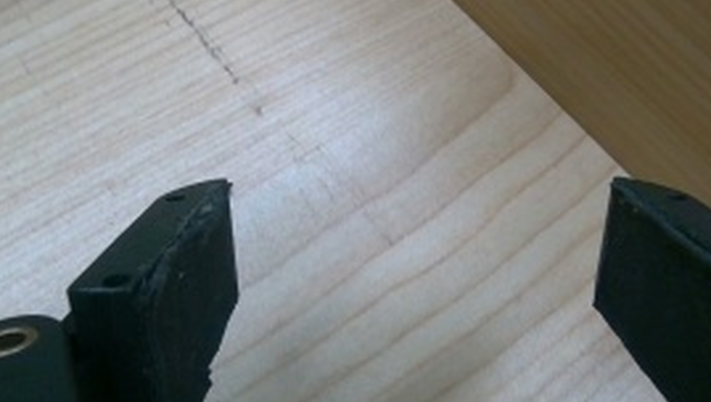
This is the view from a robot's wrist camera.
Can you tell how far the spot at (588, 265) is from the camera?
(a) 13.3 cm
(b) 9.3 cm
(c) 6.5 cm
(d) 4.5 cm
(a) 13.3 cm
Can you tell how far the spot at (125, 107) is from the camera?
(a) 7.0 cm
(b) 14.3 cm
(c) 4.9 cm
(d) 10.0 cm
(b) 14.3 cm
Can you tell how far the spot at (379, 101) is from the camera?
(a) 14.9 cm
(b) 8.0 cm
(a) 14.9 cm
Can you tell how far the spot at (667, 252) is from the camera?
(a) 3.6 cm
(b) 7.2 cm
(b) 7.2 cm
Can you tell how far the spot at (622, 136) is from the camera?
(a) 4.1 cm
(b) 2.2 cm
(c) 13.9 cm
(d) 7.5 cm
(c) 13.9 cm
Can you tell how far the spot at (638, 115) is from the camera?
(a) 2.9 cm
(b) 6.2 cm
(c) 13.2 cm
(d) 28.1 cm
(c) 13.2 cm
